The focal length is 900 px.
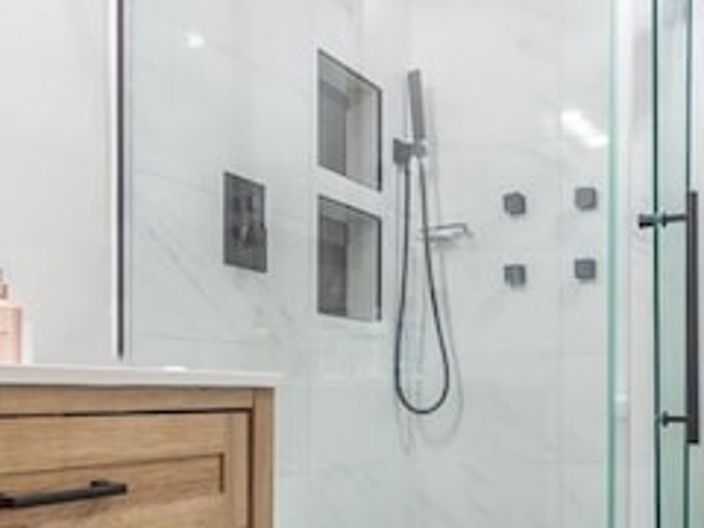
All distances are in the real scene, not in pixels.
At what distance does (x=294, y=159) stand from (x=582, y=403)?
85 cm

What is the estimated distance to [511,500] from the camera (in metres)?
2.07

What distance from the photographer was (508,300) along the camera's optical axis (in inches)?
82.2

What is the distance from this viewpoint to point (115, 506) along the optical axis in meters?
0.92

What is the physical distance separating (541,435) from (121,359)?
931mm

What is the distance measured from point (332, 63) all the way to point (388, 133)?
0.69ft

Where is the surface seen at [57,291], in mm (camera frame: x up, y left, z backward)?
(-53, 474, -1534)

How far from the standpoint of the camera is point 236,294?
1.91 metres

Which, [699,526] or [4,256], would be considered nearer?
[4,256]

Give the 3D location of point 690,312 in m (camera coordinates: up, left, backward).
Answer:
(-0.10, -0.69, -1.76)

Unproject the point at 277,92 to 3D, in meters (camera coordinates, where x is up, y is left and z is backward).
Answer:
(0.37, 0.16, -2.09)

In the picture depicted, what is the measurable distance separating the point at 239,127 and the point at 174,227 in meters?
0.31

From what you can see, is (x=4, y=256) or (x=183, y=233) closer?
(x=4, y=256)

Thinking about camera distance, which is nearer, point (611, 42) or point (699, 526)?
point (611, 42)

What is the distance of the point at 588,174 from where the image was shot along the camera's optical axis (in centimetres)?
192

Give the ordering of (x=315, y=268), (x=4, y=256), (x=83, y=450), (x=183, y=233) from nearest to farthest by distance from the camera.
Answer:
(x=83, y=450) < (x=4, y=256) < (x=183, y=233) < (x=315, y=268)

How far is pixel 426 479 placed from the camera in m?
2.22

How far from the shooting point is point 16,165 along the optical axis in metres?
1.48

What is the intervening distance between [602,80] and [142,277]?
918mm

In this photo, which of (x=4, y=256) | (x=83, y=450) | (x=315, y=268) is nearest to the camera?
(x=83, y=450)

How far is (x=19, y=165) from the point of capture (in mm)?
1483

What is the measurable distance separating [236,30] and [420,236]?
2.03 ft

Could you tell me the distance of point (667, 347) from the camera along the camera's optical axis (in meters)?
1.75
